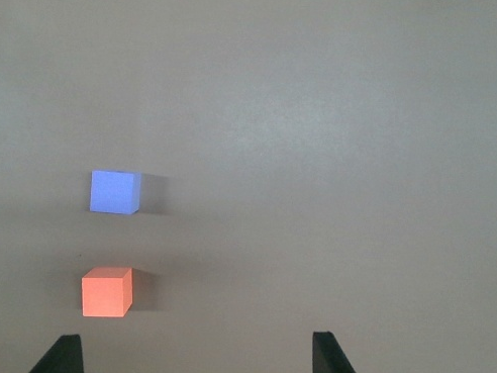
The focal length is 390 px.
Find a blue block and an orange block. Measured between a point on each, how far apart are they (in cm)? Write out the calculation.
Blue block: at (114, 188), depth ≈ 55.9 cm
Orange block: at (105, 284), depth ≈ 58.4 cm
Gap in the image plane ≈ 14.5 cm
Depth gap = 58.4 - 55.9 = 2.5 cm
Distance = √(gap in the image plane² + depth gap²) = √(14.5² + 2.5²) = 14.7 cm
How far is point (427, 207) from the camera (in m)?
0.624
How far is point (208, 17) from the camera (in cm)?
59.3
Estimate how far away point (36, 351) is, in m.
0.657
